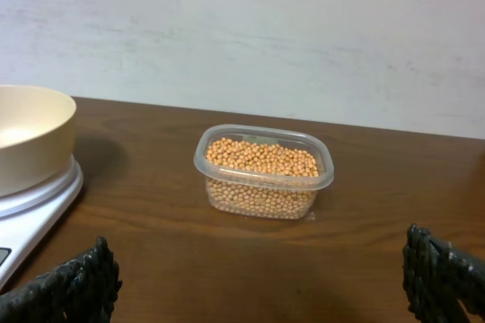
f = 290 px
| the white scale near (13, 219) range from camera | 27.6 cm |
| hand lateral shift for the white scale near (13, 219) | 23.0 cm left |
